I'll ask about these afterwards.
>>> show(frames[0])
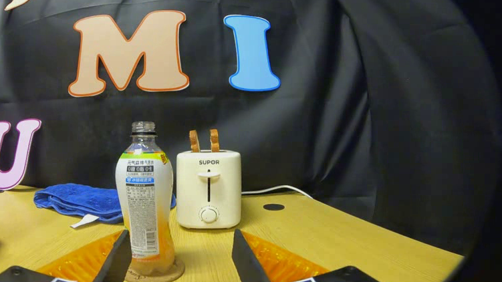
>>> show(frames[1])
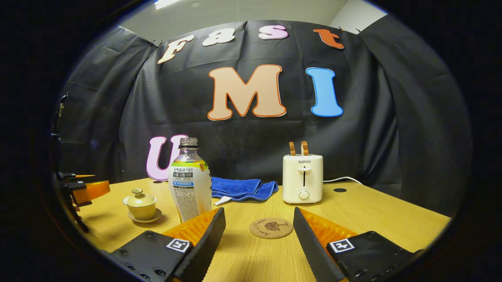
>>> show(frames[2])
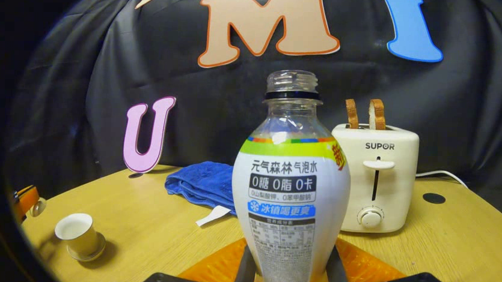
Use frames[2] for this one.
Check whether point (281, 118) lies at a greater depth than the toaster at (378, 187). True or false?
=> False.
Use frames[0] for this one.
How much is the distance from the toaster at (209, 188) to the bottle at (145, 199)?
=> 19.9 cm.
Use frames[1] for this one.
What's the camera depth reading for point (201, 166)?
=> 19.2 cm.
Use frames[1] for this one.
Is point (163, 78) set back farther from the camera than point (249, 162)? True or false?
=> True.
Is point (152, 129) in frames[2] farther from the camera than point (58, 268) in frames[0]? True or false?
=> True.
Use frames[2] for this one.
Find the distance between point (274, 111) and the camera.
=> 9.3 cm.
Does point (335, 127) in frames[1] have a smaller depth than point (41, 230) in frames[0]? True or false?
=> False.
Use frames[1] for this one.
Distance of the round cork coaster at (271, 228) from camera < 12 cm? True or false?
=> False.
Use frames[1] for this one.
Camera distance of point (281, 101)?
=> 63.3 cm.
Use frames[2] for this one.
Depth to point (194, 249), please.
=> 23.0 cm.
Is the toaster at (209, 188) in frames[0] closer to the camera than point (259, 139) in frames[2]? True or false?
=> False.
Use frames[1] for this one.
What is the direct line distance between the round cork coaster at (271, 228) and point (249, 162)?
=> 42.8 cm.
